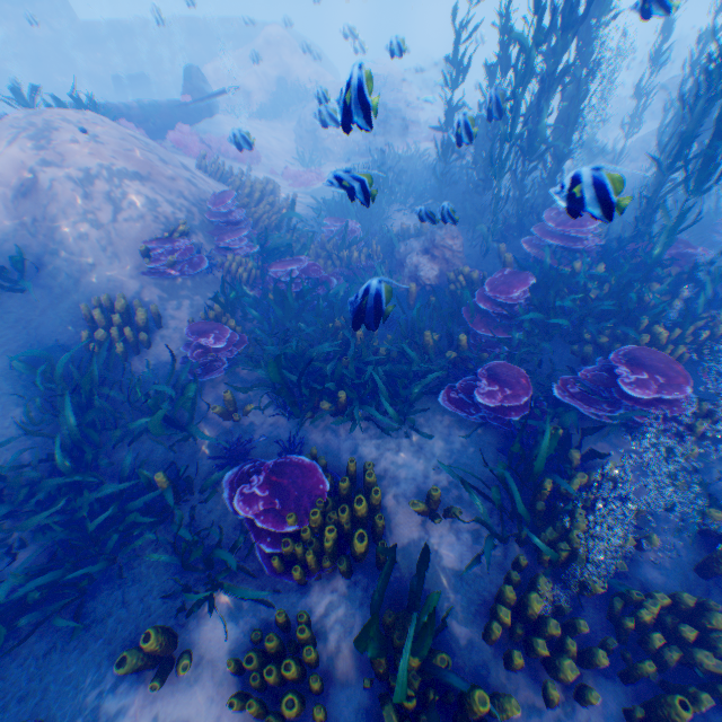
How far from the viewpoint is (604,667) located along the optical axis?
3.61 metres

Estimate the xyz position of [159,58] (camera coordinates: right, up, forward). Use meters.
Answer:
(-14.16, 21.30, 25.39)

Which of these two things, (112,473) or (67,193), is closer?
(112,473)

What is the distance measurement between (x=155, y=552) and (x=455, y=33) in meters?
12.4

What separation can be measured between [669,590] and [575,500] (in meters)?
1.27

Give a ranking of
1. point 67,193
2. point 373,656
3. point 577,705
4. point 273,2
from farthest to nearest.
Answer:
1. point 273,2
2. point 67,193
3. point 577,705
4. point 373,656

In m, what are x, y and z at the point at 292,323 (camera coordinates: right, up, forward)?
(-1.51, 0.84, 8.00)

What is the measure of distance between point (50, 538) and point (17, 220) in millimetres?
6167

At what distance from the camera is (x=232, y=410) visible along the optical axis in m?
6.06

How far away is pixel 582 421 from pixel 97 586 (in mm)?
6935

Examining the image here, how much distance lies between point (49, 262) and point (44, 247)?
11.6 inches

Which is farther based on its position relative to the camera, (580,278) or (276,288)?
(276,288)

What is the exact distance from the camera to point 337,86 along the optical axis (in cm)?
2200

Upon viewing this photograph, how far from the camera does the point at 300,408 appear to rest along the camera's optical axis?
6.08 m

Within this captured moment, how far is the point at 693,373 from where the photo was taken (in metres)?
5.85

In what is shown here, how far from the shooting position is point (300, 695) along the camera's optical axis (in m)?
3.20

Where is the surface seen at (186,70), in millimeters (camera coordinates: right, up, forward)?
(-7046, 11743, 14594)

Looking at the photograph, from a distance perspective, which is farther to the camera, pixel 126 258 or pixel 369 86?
pixel 126 258

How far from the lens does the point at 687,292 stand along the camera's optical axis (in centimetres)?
673

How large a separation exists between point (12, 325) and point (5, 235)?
1.87 metres

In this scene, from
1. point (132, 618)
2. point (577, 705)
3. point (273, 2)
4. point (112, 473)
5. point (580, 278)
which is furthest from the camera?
point (273, 2)

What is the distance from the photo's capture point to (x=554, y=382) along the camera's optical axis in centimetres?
572

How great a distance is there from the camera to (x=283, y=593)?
13.6ft
